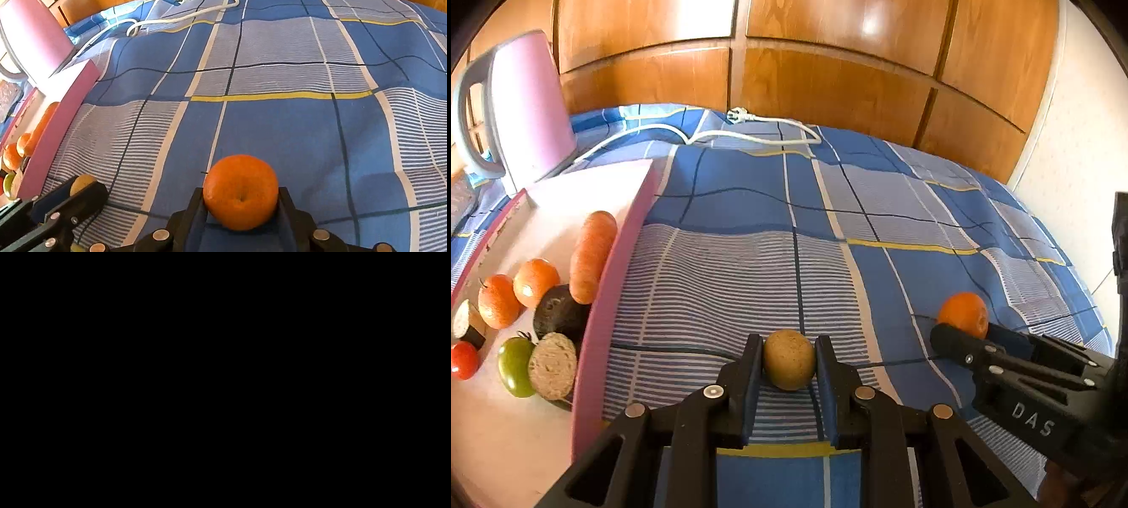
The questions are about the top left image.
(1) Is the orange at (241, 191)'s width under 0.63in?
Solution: No
